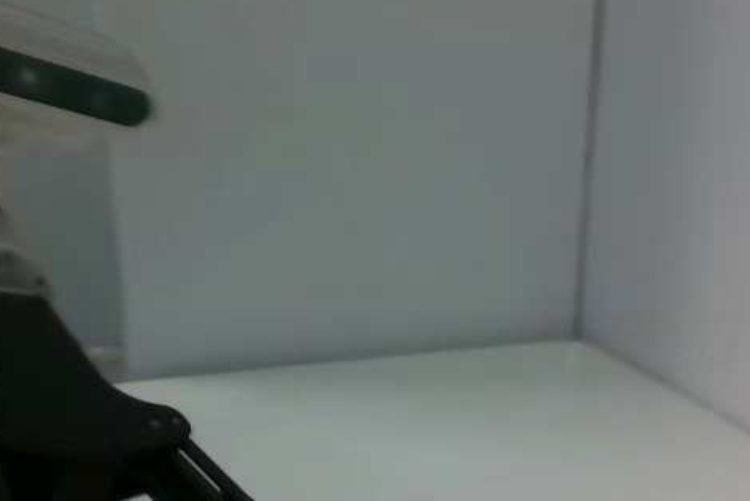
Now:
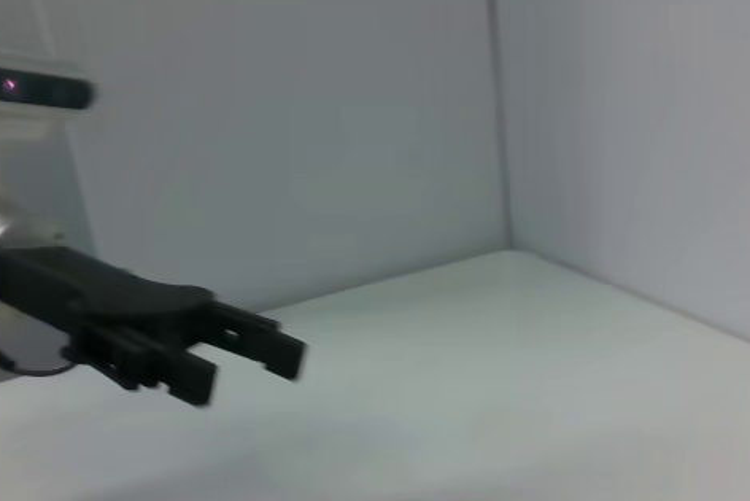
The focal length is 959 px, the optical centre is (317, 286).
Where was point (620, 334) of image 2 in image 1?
[699, 455]
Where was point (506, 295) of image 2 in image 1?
[567, 388]
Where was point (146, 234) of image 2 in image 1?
[179, 264]
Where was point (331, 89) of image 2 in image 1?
[402, 136]
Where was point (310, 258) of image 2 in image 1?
[354, 316]
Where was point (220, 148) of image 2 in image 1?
[272, 183]
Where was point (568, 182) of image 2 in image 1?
[654, 272]
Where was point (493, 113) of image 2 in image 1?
[577, 187]
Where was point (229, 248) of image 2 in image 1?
[267, 293]
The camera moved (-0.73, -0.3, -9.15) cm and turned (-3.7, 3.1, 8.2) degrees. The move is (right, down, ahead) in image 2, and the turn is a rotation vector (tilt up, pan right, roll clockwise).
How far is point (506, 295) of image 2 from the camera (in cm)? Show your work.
In image 1: (567, 388)
Lens distortion: small
Without the rotation = (567, 388) rotated by (3.7, -3.1, -8.2) degrees = (519, 293)
Disparity in x = 519 - 506 = 13 px
Pixels from centre = 519 - 317 = 202 px
Depth = (focal length · move right - pixels from centre · move ahead) / disparity = (959 · (-0.73) - 202 · (-9.15)) / 13 = (-700.07 - (-1848.3)) / 13 = 1148.23 / 13 = 88.3 cm
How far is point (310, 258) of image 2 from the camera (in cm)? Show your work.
In image 1: (354, 316)
Lens distortion: small
Without the rotation = (354, 316) rotated by (3.7, -3.1, -8.2) degrees = (302, 252)
Disparity in x = 302 - 310 = -8 px, too small to triangulate
Depth ≈ 97.4 cm
